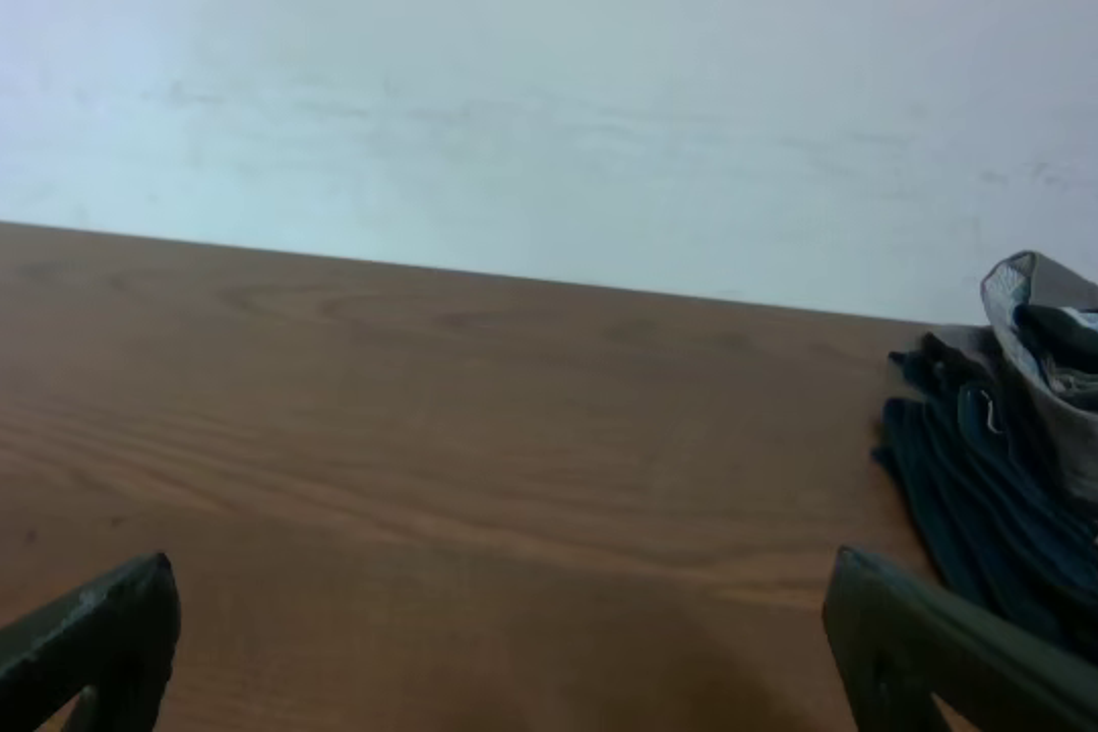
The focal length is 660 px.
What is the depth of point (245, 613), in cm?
28.9
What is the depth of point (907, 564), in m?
0.33
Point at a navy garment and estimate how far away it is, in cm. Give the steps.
Location: (1015, 552)
Opposite edges: (942, 573), (1058, 498)
Size in the image = √((1058 − 942)² + (573 − 498)²) = 138 px
Physical size ≈ 6.3 cm
Depth = focal length × physical size / size in the image = 660 × 6.3 / 138 = 30.1 cm
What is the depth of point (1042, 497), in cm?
31.2
